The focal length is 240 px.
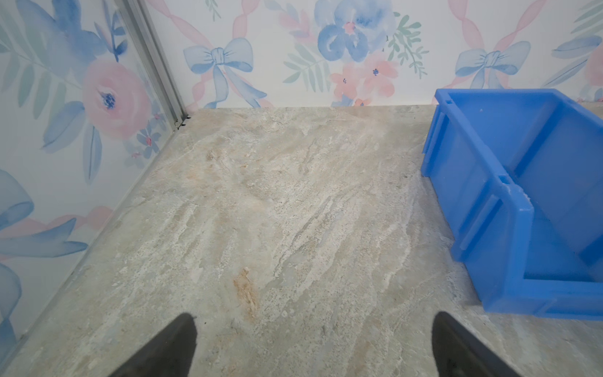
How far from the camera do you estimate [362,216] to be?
32.7cm

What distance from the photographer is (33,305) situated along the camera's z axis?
314 millimetres

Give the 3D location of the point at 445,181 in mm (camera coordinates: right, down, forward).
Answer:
(189, -8, 308)

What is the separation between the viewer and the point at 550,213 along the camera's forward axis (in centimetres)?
29.3

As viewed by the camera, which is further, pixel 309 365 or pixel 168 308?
pixel 168 308

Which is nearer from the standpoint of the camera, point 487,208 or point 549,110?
point 487,208

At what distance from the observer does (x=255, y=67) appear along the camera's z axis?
1.751 ft

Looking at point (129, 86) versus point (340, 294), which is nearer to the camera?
point (340, 294)

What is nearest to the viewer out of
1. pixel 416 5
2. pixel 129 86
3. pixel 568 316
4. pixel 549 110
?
pixel 568 316

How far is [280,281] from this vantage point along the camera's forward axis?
0.899ft

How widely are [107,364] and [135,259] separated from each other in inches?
4.15

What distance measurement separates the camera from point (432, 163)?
0.348 m

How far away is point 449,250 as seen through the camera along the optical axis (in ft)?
0.921

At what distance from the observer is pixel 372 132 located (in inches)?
18.32

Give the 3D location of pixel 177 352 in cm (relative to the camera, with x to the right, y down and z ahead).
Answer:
(-4.1, 5.1, 8.4)

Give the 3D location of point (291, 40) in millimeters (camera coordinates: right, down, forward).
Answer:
(-19, -283, 496)

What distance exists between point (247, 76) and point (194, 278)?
0.418 metres

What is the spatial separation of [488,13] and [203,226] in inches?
24.27

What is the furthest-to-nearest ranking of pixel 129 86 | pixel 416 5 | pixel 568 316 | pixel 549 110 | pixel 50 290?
pixel 129 86
pixel 416 5
pixel 50 290
pixel 549 110
pixel 568 316

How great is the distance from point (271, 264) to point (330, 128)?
29.3 centimetres

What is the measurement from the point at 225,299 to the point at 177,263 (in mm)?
81

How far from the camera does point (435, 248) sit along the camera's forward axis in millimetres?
286

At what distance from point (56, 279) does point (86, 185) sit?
12.5cm
